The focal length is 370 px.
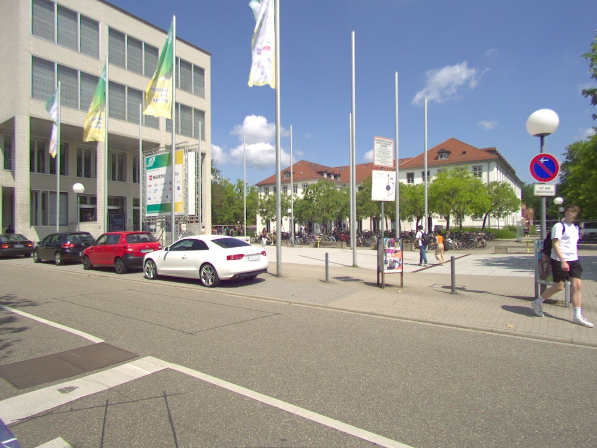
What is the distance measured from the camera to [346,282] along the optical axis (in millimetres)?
10743

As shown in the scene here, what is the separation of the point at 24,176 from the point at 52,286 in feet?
60.3

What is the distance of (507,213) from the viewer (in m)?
40.5

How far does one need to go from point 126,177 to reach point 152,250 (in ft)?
82.8

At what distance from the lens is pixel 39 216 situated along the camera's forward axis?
1143 inches

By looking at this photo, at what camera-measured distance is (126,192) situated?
35.5 metres

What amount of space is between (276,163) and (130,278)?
6029 millimetres

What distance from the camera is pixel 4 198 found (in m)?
33.2

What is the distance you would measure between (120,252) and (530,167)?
12.3 meters

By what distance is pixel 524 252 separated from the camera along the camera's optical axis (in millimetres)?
23723

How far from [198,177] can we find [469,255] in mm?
16565

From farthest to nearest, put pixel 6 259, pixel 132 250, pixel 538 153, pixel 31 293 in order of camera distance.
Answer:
1. pixel 6 259
2. pixel 132 250
3. pixel 31 293
4. pixel 538 153

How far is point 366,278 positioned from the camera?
11.7m

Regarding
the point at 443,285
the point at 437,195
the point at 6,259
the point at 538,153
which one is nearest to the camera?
the point at 538,153

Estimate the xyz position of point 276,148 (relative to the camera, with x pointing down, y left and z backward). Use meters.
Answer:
(-2.33, 0.72, -11.75)

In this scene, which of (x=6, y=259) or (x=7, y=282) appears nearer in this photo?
(x=7, y=282)

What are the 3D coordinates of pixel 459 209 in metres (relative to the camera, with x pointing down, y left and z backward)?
(-1.15, -12.73, -30.47)

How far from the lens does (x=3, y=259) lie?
20581mm

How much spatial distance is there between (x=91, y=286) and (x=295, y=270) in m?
6.92

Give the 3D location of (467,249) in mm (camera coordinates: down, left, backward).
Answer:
(1768, -12097, -27655)

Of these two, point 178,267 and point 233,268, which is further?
point 178,267

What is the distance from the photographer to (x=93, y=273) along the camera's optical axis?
1329 cm

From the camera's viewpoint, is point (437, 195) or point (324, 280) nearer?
point (324, 280)
